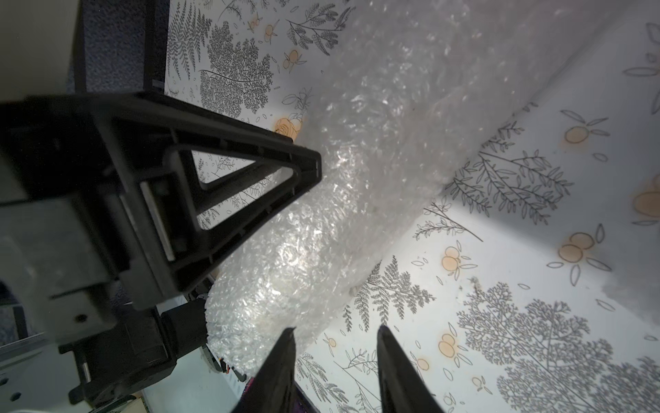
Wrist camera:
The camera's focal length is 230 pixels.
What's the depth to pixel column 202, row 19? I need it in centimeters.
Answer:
30.9
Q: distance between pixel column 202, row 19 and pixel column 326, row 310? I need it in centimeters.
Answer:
37.8
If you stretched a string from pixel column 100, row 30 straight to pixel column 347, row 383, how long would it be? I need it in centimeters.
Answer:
56.4
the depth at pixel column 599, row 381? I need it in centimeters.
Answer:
12.3
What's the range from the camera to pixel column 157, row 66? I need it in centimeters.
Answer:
40.4
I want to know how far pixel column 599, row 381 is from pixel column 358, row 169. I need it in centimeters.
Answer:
16.6
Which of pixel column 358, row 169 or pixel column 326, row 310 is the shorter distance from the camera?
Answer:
pixel column 358, row 169
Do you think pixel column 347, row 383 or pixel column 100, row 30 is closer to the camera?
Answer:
pixel column 347, row 383
